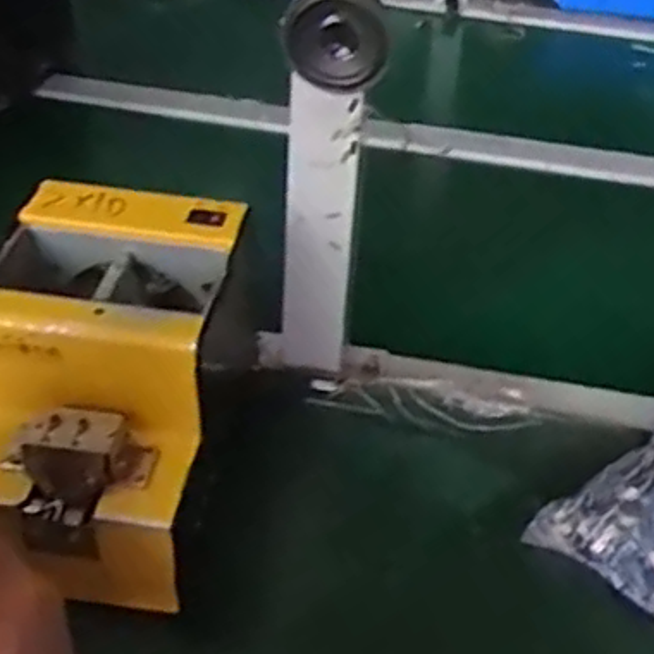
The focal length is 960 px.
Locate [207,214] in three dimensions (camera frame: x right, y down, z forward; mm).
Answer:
(-67, -64, 542)

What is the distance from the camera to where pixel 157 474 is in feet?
1.597

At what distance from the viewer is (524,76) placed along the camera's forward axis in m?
1.183

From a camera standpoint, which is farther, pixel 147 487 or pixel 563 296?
pixel 563 296

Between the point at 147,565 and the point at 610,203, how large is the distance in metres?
0.576

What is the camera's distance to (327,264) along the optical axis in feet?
1.953

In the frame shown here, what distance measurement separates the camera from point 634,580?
1.701ft

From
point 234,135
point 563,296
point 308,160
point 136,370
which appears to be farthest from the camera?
point 234,135

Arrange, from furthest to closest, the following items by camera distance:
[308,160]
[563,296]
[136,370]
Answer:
[563,296] > [308,160] > [136,370]

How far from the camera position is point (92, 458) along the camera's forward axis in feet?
1.567

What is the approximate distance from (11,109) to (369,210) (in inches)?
15.53

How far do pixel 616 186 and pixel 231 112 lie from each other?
0.391 meters

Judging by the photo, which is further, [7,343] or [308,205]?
[308,205]

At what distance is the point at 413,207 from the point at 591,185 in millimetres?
265

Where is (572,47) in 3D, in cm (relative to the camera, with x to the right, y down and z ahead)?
(30.1, -34.3, 115.3)

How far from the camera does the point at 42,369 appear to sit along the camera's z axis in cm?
49.1

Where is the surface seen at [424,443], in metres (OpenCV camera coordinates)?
(0.062, 0.074, 0.616)

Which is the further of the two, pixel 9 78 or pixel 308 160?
pixel 9 78

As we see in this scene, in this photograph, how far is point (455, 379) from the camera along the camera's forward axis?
0.636 m

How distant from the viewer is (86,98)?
1.021 m

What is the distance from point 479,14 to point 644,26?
0.676 feet

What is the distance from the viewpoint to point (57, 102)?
97.5cm

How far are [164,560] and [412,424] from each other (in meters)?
0.199
